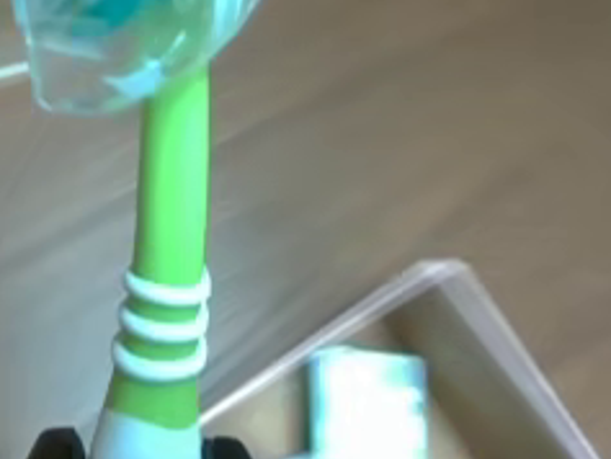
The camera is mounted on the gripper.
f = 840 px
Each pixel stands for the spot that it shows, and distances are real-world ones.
* **Euclidean the spot at pixel column 328, row 60–the spot at pixel column 558, row 45:** 0.16 m
* **straight-line distance the spot at pixel column 439, row 186 to the spot at pixel column 1, row 444:** 0.29 m
* **the spot at pixel column 532, row 1 / the spot at pixel column 522, row 19 distance:** 0.02 m
* **the spot at pixel column 558, row 45 depth from viewpoint:** 0.58 m
* **sensor-to-spot at pixel column 439, row 186 distance:** 0.53 m
* **the spot at pixel column 532, row 1 depth from viewpoint:** 0.59 m
* **farthest of the spot at pixel column 1, row 444 and the spot at pixel column 328, row 60:** the spot at pixel column 328, row 60
* **distance from camera to the spot at pixel column 522, row 19:** 0.58 m
